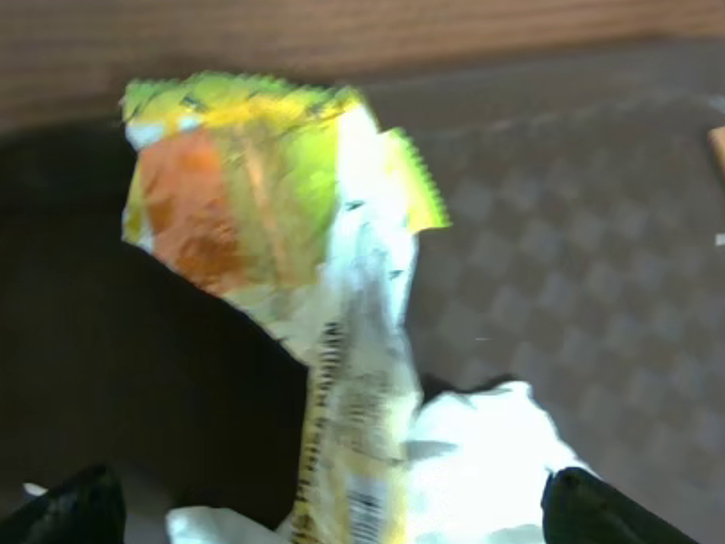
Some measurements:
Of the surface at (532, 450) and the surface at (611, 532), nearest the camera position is the surface at (611, 532).
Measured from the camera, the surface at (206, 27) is 7 inches away.
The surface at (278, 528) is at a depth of 5 inches.
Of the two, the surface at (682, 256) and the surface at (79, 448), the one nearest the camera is the surface at (79, 448).
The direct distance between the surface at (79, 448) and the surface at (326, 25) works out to 6 inches.
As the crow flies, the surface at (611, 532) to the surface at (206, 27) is 6 inches.
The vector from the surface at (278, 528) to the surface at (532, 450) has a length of 3 inches.
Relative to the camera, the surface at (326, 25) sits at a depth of 7 inches.
